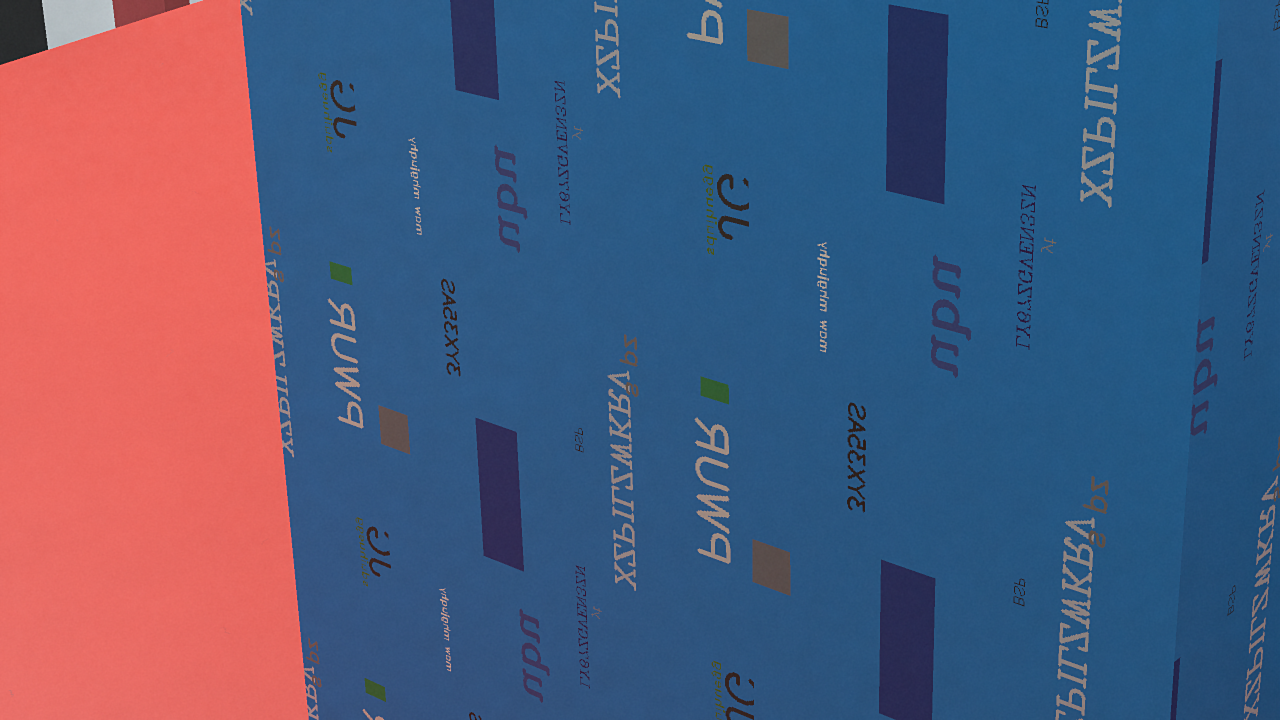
Relative to the camera, pixel x=310, y=181 sits at a depth of 36.6 cm.
Of the two, pixel x=936, y=654 and pixel x=300, y=653, the one nearest the camera is pixel x=936, y=654.
Between pixel x=1125, y=568 and pixel x=248, y=613, the one more in the foreground is pixel x=1125, y=568.
Measured in 3D, the distance from pixel x=310, y=181 to pixel x=300, y=653 is 15.2 cm.
Measured point to point, pixel x=248, y=613 and pixel x=117, y=598 are 3.1 cm apart.
Of pixel x=504, y=418 and pixel x=117, y=598, the shallower in depth is pixel x=504, y=418.
